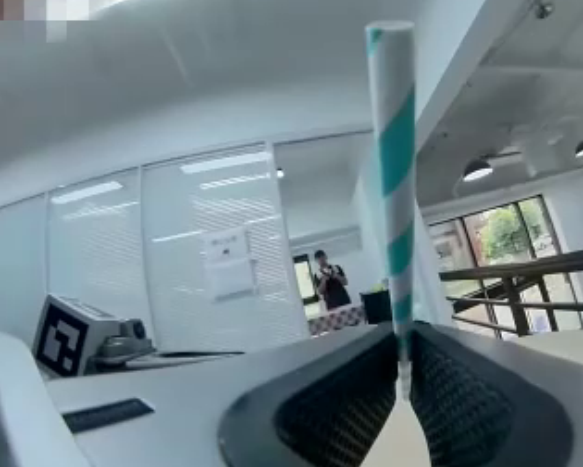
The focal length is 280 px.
From where this photo was taken, how far away is the point at (465, 102)? I need it in m. Format: JSON
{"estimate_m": 3.39}
How far is the point at (334, 69) from where the picture was taken? I need it in m. Format: JSON
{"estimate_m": 2.25}
Please report the distance between the lens and the point at (417, 10). I need it in m. Format: JSON
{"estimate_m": 1.33}
